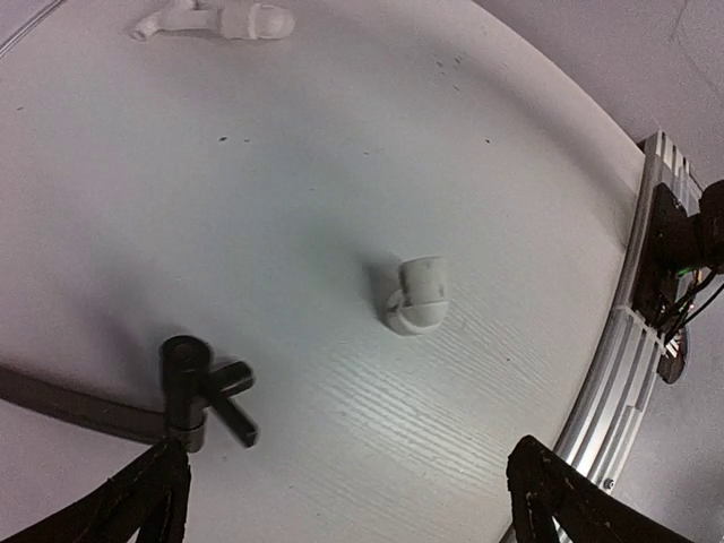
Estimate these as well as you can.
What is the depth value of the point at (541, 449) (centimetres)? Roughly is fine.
8 cm
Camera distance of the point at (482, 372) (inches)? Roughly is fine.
12 in
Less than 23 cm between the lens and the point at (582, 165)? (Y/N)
N
